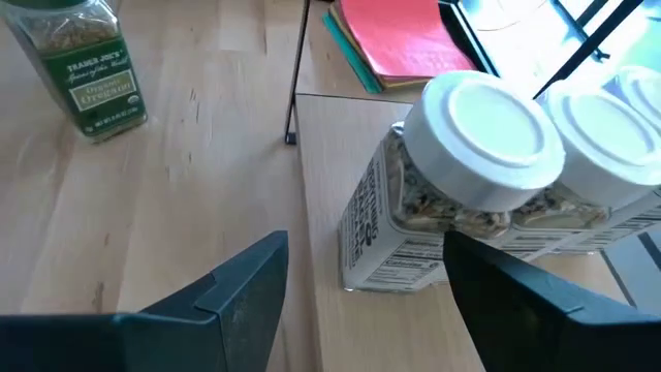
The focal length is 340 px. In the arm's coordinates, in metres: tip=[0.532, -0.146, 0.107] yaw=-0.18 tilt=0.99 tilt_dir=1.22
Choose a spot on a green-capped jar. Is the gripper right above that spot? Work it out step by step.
Green-capped jar: pixel (79, 62)
Spot straight below the gripper: (325, 302)
Offset right in the picture ≈ -0.144 m
Offset up in the picture ≈ 0.111 m
Picture right, in the arm's axes = (cos(yaw), sin(yaw)) = (cos(-0.18), sin(-0.18)) = (0.984, -0.179)
Picture up, in the arm's axes = (-sin(yaw), cos(yaw)) = (0.179, 0.984)
Move = offset right * picture right + offset up * picture up = -0.144 * (0.984, -0.179) + 0.111 * (0.179, 0.984) = (-0.122, 0.135) m
Goal = tip + move = (0.532, -0.146) + (-0.122, 0.135) = (0.410, -0.011) m
Length of the move = sqrt((-0.122)^2 + 0.135^2) = 0.182 m
Lined up (within 0.02 m)? 0.182 >= 0.02, so no
